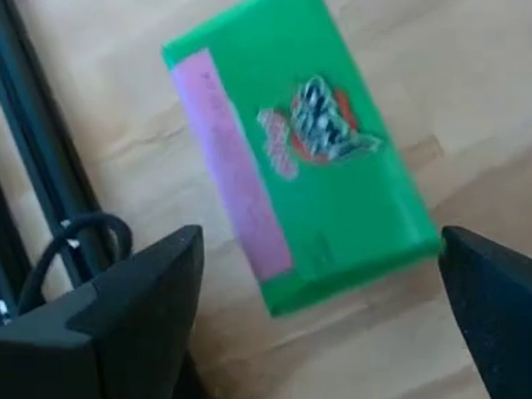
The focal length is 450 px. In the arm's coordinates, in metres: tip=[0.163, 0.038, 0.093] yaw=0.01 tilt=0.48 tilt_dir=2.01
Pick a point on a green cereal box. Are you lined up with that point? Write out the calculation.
Green cereal box: pixel (298, 137)
Where the gripper would land: (328, 248)
Gap right in the picture ≈ -0.007 m
Gap up in the picture ≈ 0.027 m
Picture right, in the arm's axes = (cos(yaw), sin(yaw)) = (cos(0.01), sin(0.01)) = (1.000, 0.010)
Picture up, in the arm's axes = (-sin(yaw), cos(yaw)) = (-0.010, 1.000)
Move = gap right × picture right + gap up × picture up = -0.007 × (1.000, 0.010) + 0.027 × (-0.010, 1.000) = (-0.007, 0.027) m
Goal = tip + move = (0.163, 0.038) + (-0.007, 0.027) = (0.156, 0.065) m
Length of the move = √((-0.007)² + 0.027²) = 0.028 m
Lined up (within 0.02 m)? 0.028 ≥ 0.02, so no
